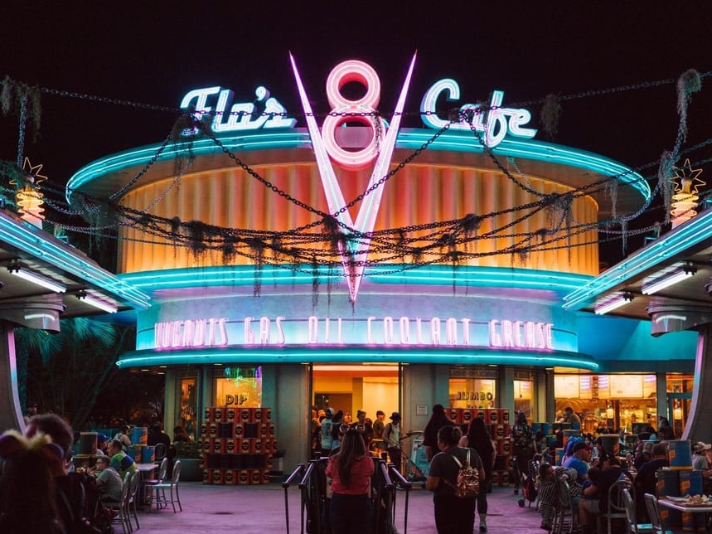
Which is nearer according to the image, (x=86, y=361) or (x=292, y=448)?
(x=292, y=448)

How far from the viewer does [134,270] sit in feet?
103

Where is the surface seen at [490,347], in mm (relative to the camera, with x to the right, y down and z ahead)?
(3498, 2106, 27413)

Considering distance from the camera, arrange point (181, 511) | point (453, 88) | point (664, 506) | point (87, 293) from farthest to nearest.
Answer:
1. point (453, 88)
2. point (87, 293)
3. point (181, 511)
4. point (664, 506)

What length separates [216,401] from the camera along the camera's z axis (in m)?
28.4

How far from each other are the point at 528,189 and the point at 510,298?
11.0 m

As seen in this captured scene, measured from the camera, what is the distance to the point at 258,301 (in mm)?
28220

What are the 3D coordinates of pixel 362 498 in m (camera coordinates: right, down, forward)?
(0.07, 2.28, 10.33)

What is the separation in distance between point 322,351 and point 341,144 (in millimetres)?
5961

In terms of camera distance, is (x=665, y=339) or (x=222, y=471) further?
(x=665, y=339)

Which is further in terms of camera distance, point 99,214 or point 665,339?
point 665,339

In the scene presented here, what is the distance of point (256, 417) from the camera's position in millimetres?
25944

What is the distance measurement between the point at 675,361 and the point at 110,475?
74.8 ft

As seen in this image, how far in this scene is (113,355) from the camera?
43.0 meters

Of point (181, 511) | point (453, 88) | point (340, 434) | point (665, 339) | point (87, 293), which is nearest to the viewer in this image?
point (340, 434)

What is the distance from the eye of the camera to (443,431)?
10.6 meters

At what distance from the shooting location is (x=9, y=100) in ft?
44.8

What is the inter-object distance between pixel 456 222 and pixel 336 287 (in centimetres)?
978

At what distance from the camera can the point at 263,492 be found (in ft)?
77.2

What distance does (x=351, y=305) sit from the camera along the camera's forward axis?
91.6 feet

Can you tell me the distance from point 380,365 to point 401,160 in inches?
229

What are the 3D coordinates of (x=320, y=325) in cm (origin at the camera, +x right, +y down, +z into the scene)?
(-94, 154, 2767)

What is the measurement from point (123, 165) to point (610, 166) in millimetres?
13998
